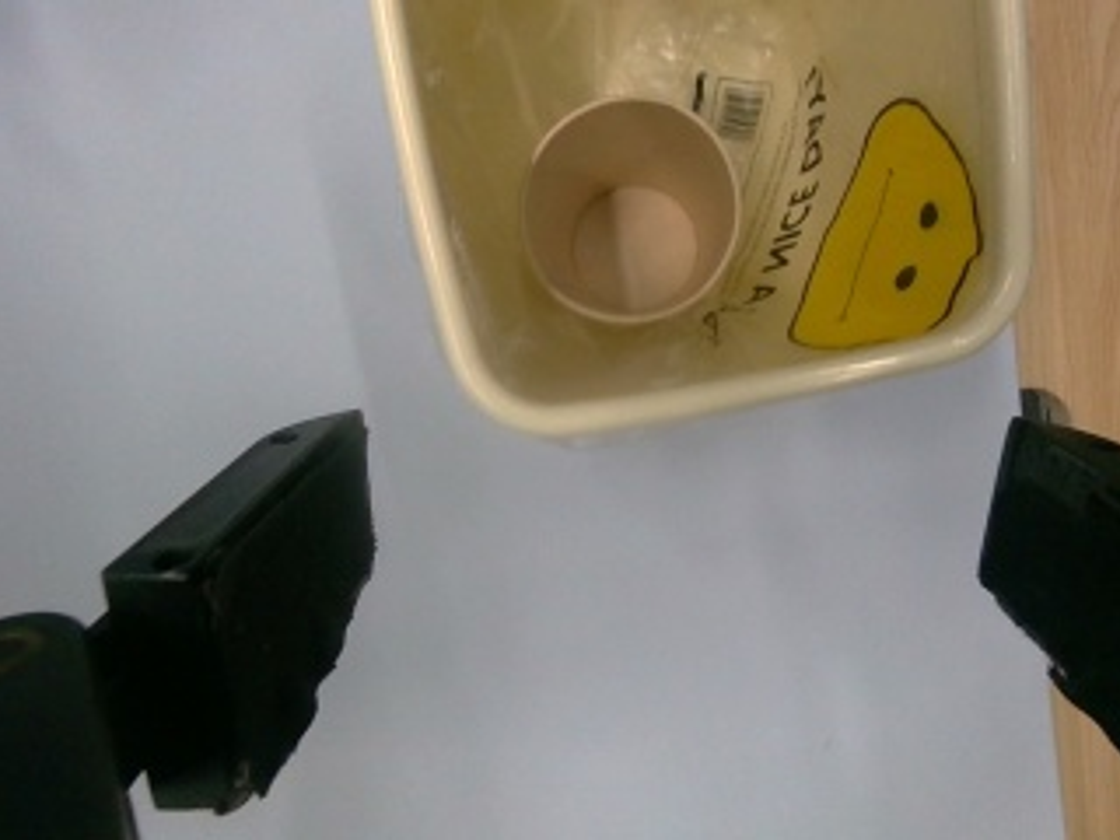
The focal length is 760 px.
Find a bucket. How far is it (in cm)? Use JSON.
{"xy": [855, 96], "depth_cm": 26.3}
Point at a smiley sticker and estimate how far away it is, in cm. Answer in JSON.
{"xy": [904, 239], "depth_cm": 24.2}
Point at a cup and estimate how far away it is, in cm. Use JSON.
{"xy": [631, 183], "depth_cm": 31.8}
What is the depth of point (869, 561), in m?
0.366
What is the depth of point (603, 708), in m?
0.371
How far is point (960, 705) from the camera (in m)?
0.381
